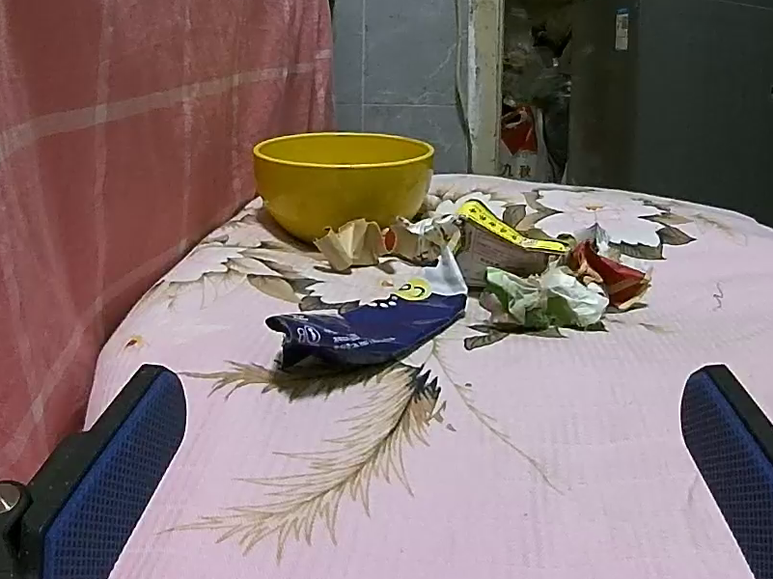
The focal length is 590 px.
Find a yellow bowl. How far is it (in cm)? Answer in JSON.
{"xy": [324, 180], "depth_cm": 38.6}
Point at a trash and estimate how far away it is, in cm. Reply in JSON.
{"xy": [377, 333], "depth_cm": 25.9}
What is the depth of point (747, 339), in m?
0.27
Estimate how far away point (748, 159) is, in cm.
124.1
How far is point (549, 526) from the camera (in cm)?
16.1
